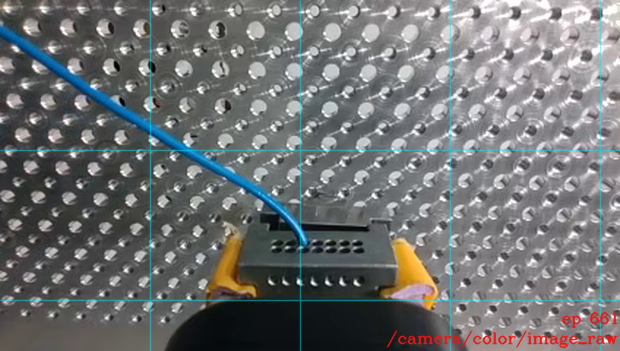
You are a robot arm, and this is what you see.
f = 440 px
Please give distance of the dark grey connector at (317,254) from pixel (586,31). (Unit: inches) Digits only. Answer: 7.8
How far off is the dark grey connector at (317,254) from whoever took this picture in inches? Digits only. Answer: 4.1
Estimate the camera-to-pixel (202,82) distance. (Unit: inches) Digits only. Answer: 9.2
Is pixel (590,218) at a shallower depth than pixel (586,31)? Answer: No.
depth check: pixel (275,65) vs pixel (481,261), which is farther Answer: pixel (481,261)
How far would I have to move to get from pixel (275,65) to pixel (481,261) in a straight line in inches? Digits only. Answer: 6.5
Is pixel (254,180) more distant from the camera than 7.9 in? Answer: Yes.
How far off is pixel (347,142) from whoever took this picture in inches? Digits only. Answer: 9.5
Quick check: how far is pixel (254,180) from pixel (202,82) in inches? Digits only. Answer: 2.4
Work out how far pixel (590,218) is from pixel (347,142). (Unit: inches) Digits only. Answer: 5.7
